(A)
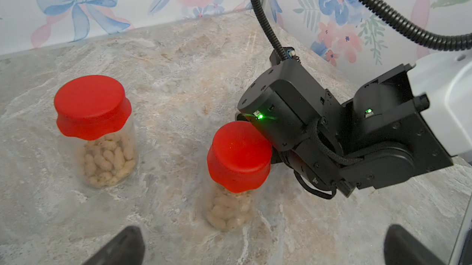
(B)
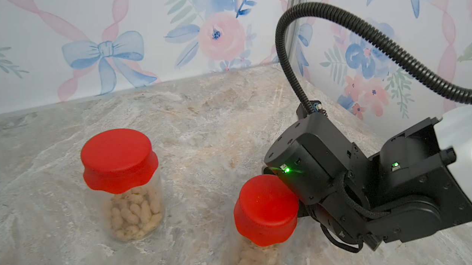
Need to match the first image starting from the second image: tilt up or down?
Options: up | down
down
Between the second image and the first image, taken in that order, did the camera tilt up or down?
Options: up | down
down
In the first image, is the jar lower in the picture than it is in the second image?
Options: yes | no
no
